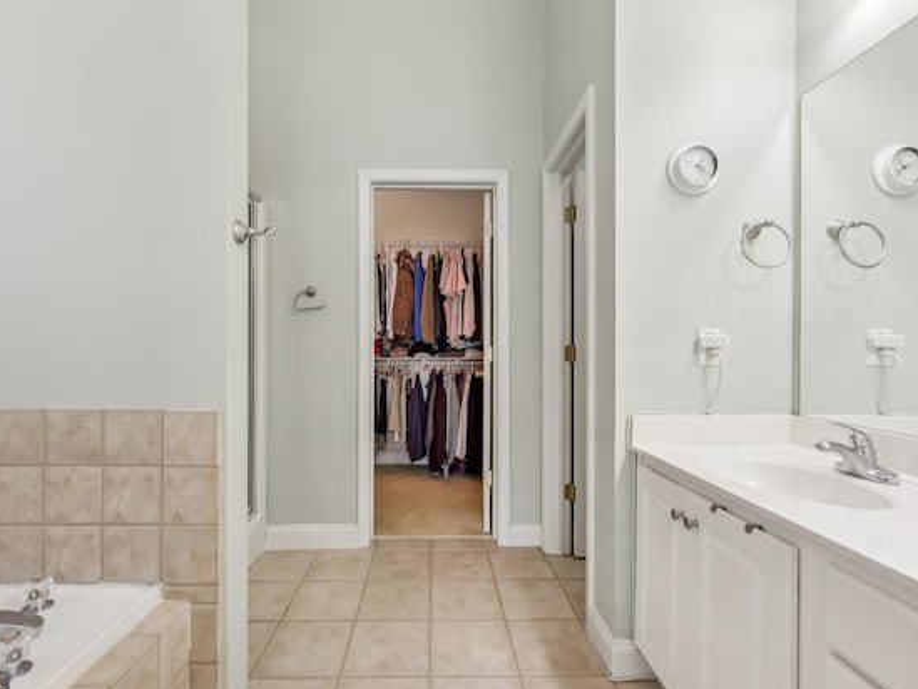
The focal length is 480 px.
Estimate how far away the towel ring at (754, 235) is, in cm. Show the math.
Edges: (739, 244), (792, 244)
Actual size ≈ 17.9 cm
Apparent size = 792 − 739 = 53 px
Distance from the camera = focal length × actual size / apparent size = 480 × 17.9 / 53 = 162.1 cm
